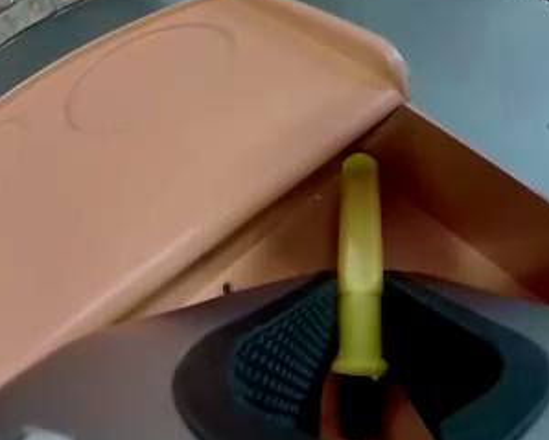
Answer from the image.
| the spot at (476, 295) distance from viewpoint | 2.7 in. |
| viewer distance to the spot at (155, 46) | 4.6 in. |
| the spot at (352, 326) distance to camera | 4.0 in. |
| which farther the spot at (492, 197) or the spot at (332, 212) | The spot at (332, 212). |
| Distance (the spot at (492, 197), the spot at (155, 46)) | 6.3 in. |
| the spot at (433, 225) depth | 4.7 in. |
